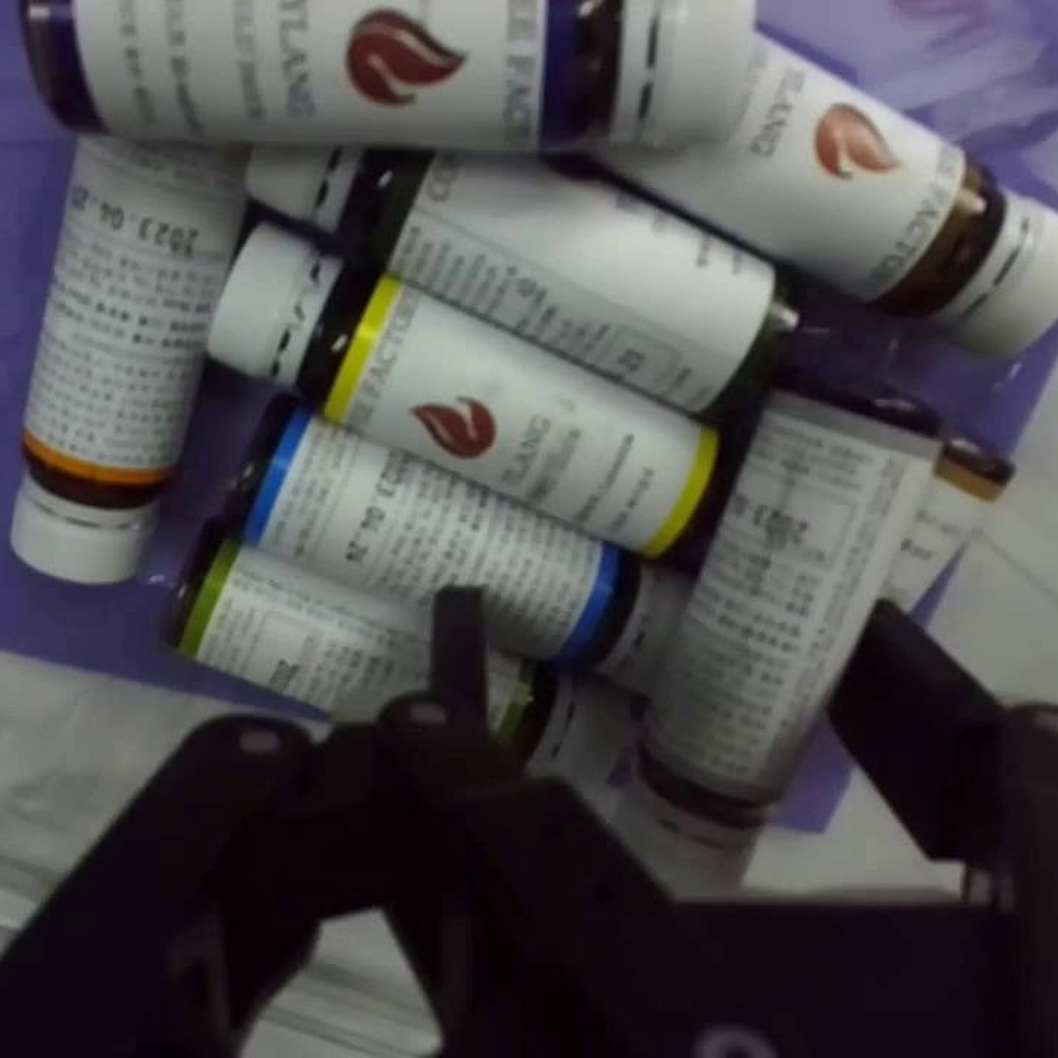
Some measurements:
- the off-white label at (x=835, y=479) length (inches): 2.2
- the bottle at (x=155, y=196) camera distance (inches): 5.7
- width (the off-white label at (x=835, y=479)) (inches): 0.9
